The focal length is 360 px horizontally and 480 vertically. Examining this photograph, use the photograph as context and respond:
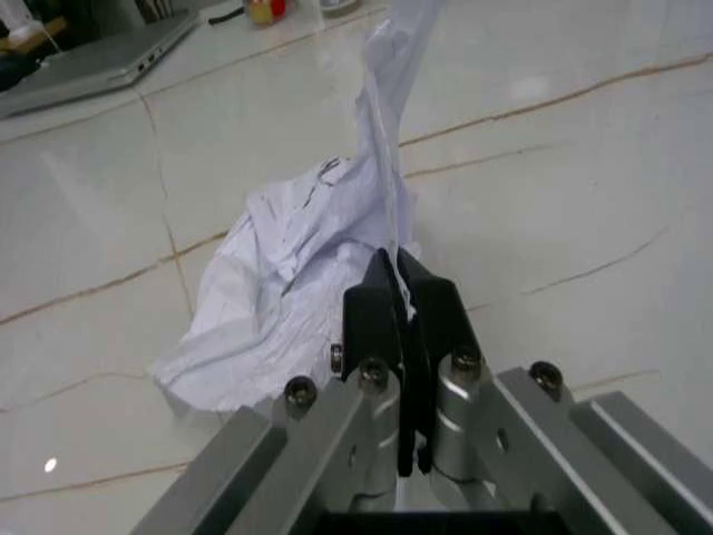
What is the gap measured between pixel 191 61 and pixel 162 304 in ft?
1.219

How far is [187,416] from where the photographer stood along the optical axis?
0.158 m

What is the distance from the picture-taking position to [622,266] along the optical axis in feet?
0.480

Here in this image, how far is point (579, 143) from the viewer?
7.66 inches

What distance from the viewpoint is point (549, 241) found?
162 millimetres

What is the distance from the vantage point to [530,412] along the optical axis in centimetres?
7.2

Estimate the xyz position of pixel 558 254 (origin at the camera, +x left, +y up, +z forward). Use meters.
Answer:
(-0.090, 0.005, 0.158)

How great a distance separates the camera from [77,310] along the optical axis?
22.7cm

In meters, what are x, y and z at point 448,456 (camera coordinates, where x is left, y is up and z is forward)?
(-0.025, -0.037, 0.094)

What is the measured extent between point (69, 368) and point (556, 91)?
1.031 feet

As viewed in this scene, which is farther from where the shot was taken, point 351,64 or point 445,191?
point 351,64

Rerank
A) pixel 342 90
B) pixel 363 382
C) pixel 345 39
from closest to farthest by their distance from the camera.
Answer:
pixel 363 382
pixel 342 90
pixel 345 39

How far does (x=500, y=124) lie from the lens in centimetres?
22.2

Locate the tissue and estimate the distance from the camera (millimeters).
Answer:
(301,280), 162 millimeters

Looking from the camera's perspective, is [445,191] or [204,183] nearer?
[445,191]

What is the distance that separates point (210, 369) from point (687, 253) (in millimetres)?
195

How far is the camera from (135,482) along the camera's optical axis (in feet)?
0.485

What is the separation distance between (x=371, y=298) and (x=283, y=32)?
0.419m
